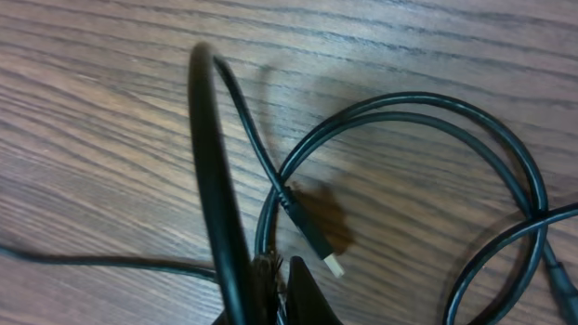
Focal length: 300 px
how far away is the surface at 541,131 from the camera in this shot
1: 13.0 cm
2: 21.4 cm
1
Work out how far the surface at 301,143 is from the surface at 5,177.
1: 154.1 cm
2: 18.5 cm
3: 37.5 cm
4: 76.0 cm
2
Who is nearer to the camera, the surface at 5,177 or the surface at 301,143?
1: the surface at 5,177
2: the surface at 301,143
2
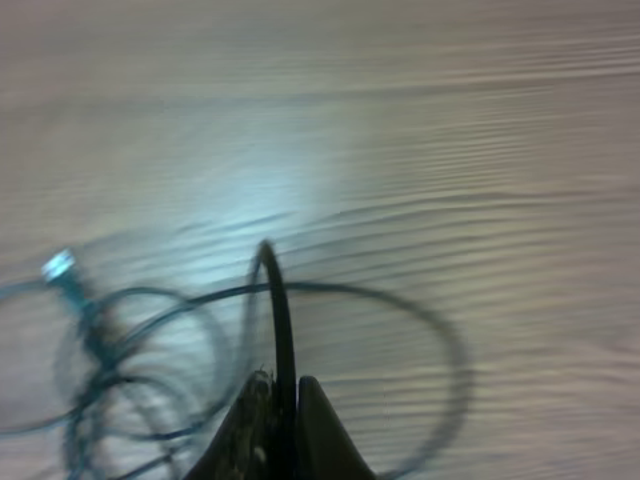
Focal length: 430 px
how far away is the surface at 128,24 from the camera in this shot
1: 31.0 cm
2: 47.4 cm
1
Work out how far the surface at 503,126 is from the surface at 128,24.
1: 11.4 cm
2: 29.5 cm
3: 18.3 cm
2
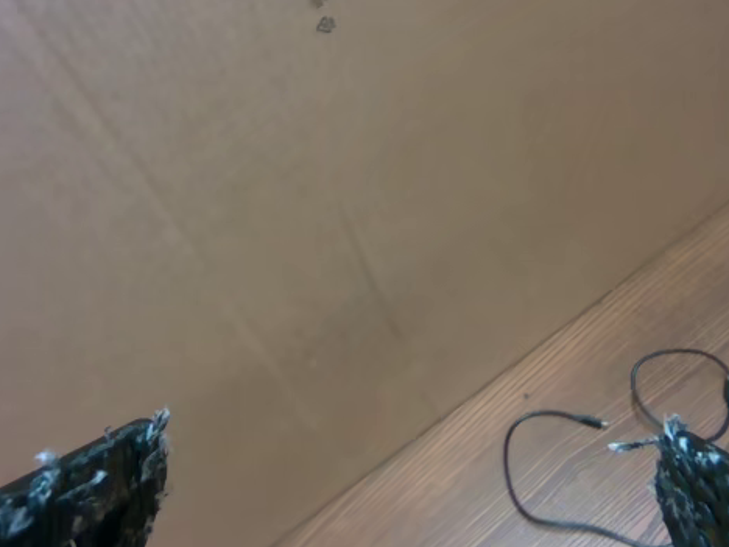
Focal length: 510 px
how far away is the surface at 301,47 from the camera in this shot
1: 41.1 cm
2: 23.4 cm
1
Work out how far the surface at 584,31 is from the surface at 441,469.
1: 116.7 cm
2: 54.7 cm
3: 249.0 cm
2
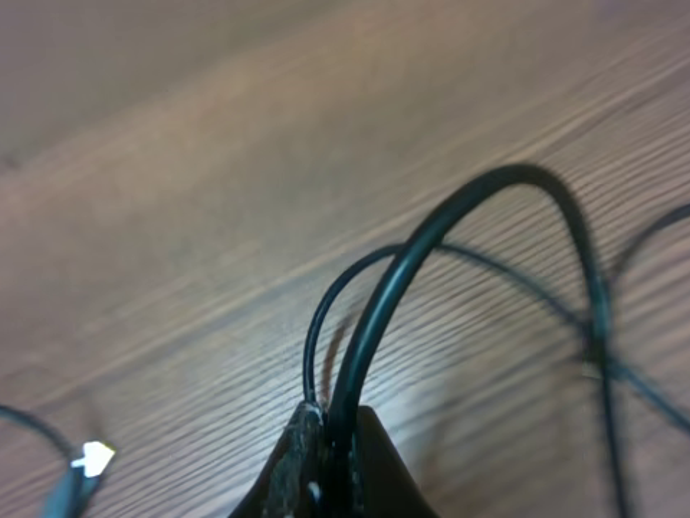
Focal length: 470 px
how far away is the surface at 542,394 from the camera in this shot
1: 37.9 cm
2: 66.6 cm
3: 21.6 cm
3
Work out how far the surface at 531,382 is from the surface at 163,160.
1: 112.0 cm
2: 24.8 cm
3: 238.0 cm
4: 52.7 cm
2
